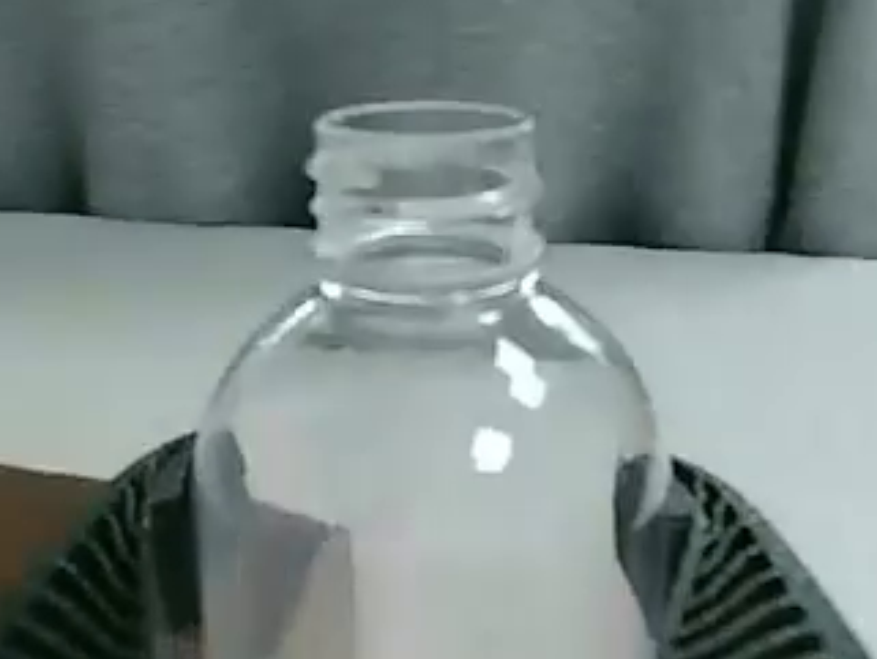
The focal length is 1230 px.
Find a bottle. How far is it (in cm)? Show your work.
Position in the image: (430, 460)
Endpoints: (200, 541), (637, 541)
Apparent size = 637 - 200 = 437 px
Real size: about 4.2 cm
Depth = focal length * real size / apparent size = 1230 * 4.2 / 437 = 11.8 cm
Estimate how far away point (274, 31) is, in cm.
54.8
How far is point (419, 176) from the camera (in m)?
0.113
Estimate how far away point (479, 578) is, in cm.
11.2
